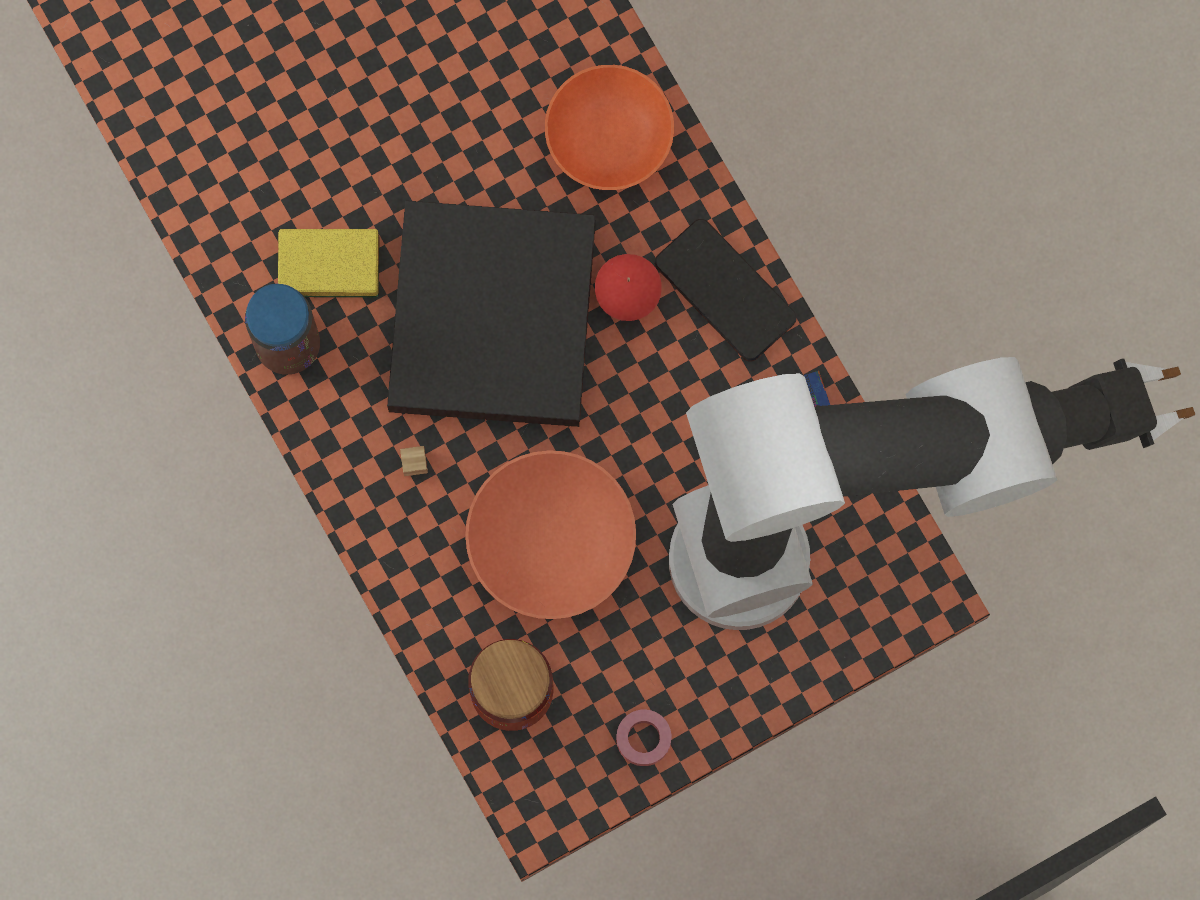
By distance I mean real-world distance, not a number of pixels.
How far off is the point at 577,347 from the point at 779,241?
2.812 ft

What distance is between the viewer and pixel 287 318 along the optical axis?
3993 millimetres

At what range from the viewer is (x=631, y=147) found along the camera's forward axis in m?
4.17

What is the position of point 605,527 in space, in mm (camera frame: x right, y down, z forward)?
(6, 78, 4091)

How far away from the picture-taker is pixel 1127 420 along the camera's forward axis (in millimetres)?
3792

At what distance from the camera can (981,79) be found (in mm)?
4945

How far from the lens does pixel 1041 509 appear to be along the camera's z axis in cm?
485.0

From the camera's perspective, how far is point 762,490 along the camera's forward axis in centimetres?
346.6

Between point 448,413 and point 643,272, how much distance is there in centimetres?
24.2

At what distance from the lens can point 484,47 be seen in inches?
165.04

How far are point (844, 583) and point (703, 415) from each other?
0.64 metres

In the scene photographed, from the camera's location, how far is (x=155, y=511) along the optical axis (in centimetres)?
484.7

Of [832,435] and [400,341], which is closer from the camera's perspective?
[832,435]

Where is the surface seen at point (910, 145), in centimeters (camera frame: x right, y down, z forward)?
(37.6, -36.9, 493.0)

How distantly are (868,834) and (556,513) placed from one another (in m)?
0.86

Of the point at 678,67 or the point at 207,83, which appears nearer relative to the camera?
the point at 207,83

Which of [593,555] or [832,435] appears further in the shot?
[593,555]
